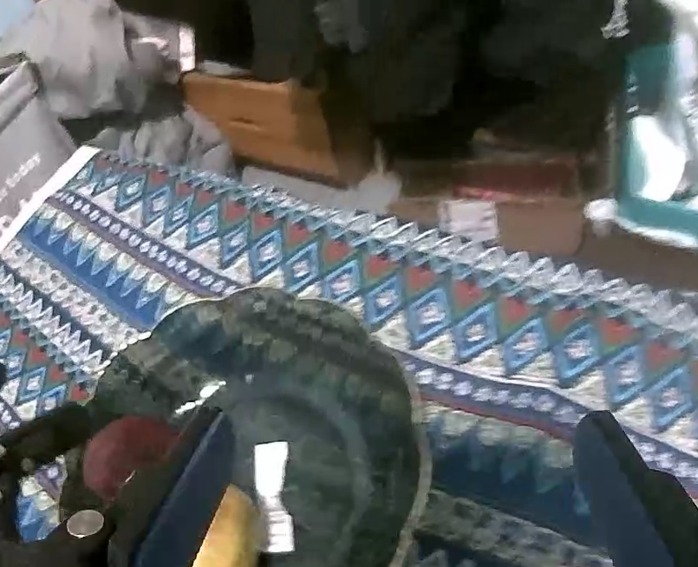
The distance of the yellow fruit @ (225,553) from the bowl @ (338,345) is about 0.146 metres.
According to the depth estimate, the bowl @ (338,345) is 0.337 metres from the camera.
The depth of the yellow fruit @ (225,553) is 0.262 metres.
